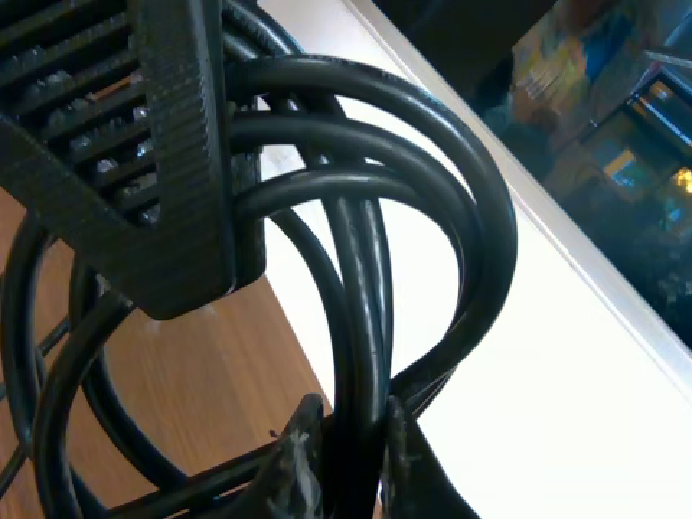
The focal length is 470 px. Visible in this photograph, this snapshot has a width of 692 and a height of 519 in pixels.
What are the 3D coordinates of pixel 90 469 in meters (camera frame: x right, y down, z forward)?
(-0.215, 0.176, 0.394)

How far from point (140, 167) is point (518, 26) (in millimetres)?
1713

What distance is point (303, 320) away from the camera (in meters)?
0.701

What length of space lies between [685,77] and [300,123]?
2393 mm

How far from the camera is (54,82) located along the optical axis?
0.069 metres

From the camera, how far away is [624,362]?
0.457 m

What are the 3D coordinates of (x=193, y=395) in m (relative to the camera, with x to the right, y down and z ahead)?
(-0.166, 0.149, 0.513)

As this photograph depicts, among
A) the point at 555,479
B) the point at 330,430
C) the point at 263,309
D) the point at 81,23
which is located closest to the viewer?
the point at 81,23

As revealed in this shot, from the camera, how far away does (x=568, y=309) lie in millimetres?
492

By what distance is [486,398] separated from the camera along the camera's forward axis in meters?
0.533

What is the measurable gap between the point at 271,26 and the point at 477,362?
1.698ft

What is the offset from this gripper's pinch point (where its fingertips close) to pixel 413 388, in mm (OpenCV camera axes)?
(13, -8, 2)

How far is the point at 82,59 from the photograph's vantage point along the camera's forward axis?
2.67 inches

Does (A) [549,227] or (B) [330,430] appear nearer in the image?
(B) [330,430]

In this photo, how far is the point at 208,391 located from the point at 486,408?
1.037 ft

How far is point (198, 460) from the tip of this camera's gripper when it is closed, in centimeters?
43.1

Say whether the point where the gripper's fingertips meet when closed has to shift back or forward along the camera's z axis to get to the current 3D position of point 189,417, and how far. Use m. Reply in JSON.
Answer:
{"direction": "forward", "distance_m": 0.397}

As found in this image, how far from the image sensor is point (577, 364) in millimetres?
482

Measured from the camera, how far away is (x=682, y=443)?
42.4cm

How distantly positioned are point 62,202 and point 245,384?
0.536 m

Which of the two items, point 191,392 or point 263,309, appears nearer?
point 191,392

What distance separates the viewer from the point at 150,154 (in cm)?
7.0

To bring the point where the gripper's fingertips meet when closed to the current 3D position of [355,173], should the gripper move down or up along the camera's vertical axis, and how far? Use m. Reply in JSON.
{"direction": "up", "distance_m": 0.049}

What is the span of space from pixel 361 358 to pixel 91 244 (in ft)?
0.159

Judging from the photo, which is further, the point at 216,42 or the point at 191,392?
the point at 191,392

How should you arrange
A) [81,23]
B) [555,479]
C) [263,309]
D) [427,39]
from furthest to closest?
[427,39] > [263,309] > [555,479] > [81,23]

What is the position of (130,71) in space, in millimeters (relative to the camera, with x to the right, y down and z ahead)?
(-31, -27, 68)
